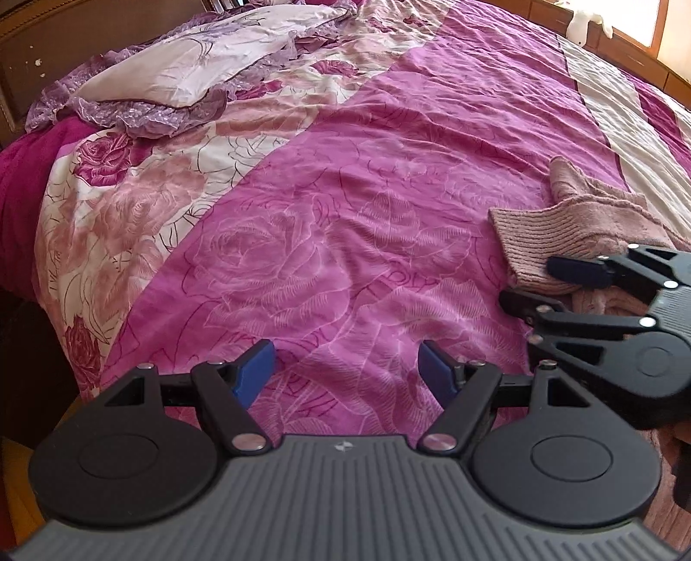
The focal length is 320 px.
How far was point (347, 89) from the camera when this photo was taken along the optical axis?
44.9 centimetres

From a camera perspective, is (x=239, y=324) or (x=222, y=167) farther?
(x=222, y=167)

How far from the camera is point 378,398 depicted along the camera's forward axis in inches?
6.46

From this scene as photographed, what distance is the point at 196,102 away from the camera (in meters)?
0.38

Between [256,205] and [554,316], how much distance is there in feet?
0.78

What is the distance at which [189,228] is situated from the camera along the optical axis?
0.24 m

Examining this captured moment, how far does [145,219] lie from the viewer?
0.800 feet

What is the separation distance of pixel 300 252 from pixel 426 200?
0.397 feet

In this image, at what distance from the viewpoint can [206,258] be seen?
0.736ft

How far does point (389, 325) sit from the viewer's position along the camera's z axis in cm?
19.5

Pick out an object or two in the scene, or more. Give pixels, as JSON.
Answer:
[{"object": "white plush toy", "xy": [580, 21]}, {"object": "cover", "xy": [622, 129]}]

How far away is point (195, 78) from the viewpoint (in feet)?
1.33

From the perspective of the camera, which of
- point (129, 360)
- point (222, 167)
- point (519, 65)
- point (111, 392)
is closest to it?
point (111, 392)

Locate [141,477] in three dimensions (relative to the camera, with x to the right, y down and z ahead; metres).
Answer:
(-0.038, 0.039, 0.042)

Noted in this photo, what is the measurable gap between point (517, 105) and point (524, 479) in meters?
0.61

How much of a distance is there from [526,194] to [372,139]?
18.0 cm

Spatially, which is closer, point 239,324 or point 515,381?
point 515,381

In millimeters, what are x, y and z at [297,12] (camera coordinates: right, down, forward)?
(-127, -680, 643)
